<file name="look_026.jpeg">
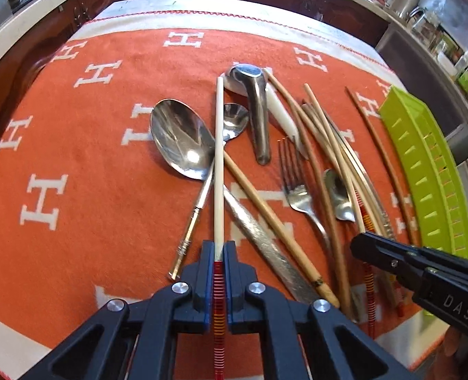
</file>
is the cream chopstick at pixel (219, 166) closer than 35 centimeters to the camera yes
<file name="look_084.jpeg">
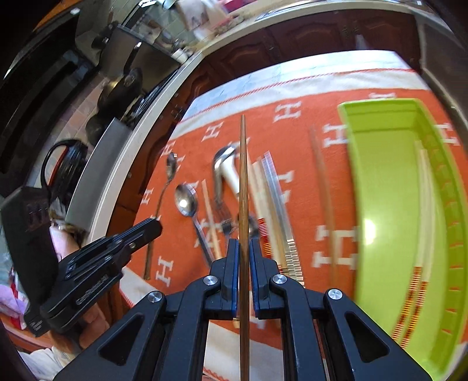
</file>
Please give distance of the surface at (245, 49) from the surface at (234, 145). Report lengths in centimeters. They're about 69.9 centimeters apart.
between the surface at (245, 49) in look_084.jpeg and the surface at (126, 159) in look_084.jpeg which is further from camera The surface at (245, 49) in look_084.jpeg.
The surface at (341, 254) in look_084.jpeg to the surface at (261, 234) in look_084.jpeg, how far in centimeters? About 9.4 centimeters, straight-line.
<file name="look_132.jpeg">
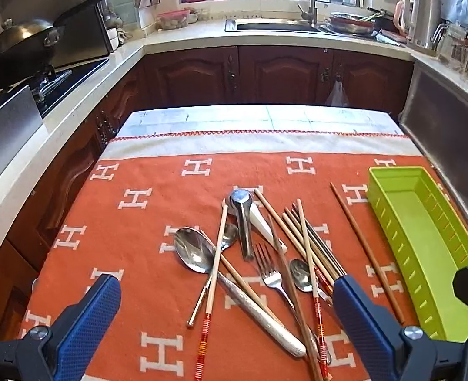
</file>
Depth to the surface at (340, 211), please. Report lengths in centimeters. Its depth is about 36.8 centimeters.
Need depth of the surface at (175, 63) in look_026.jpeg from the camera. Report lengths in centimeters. 19.1 centimeters or so.
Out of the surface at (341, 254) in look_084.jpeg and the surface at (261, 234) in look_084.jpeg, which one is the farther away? The farther one is the surface at (261, 234) in look_084.jpeg.
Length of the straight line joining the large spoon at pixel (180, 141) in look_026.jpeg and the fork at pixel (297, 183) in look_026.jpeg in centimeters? Just about 9.3 centimeters.
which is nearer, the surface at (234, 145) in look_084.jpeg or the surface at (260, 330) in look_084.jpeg The surface at (260, 330) in look_084.jpeg.
